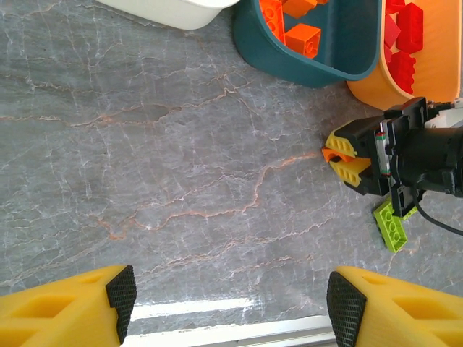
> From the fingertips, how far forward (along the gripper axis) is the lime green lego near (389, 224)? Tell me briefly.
0.249 metres ahead.
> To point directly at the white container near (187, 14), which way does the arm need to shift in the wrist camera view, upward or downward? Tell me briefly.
Nudge it up.
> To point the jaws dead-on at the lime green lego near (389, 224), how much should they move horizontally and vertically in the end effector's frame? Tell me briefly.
The gripper should go 0.214 metres right and 0.156 metres down.
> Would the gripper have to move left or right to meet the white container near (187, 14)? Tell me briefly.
Left for the white container near (187, 14).
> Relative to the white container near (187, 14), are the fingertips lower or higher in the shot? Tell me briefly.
In the shot, the fingertips appear lower than the white container near (187, 14).
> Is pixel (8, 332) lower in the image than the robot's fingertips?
Yes.
